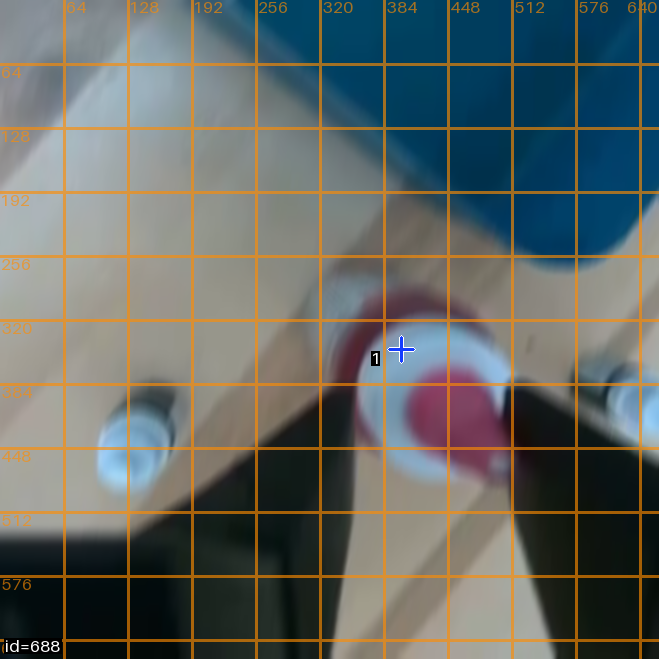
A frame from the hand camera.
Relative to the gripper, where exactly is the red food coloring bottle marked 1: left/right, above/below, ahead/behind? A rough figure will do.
Left: 1 cm, up: 1 cm, forward: 1 cm
